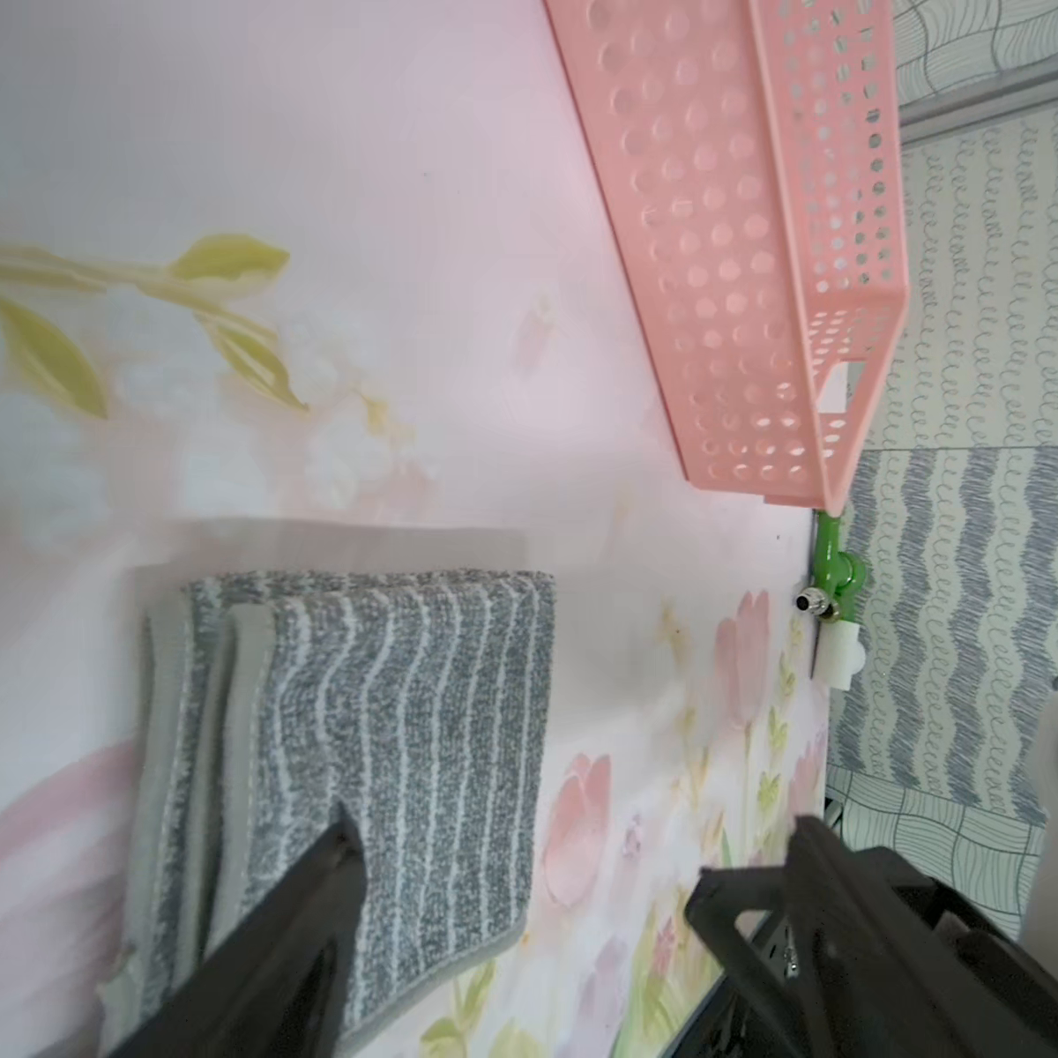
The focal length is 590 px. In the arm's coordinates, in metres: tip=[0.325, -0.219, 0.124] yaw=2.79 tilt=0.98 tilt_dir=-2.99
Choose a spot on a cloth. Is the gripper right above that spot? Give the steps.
Cloth: pixel (381, 716)
Where the gripper would land: (298, 718)
Gap right in the image: about 0.027 m
Gap up in the image: about -0.008 m
Image right, in the arm's axes = (cos(yaw), sin(yaw)) = (cos(2.79), sin(2.79)) = (-0.939, 0.344)
Image up, in the arm's axes = (-sin(yaw), cos(yaw)) = (-0.344, -0.939)
Move = gap right * image right + gap up * image up = 0.027 * (-0.939, 0.344) + (-0.008) * (-0.344, -0.939) = (-0.023, 0.017) m
New position = tip + move = (0.325, -0.219) + (-0.023, 0.017) = (0.302, -0.202) m
Distance to move = sqrt((-0.023)^2 + 0.017^2) = 0.029 m
Lined up (within 0.02 m)? 0.029 >= 0.02, so no
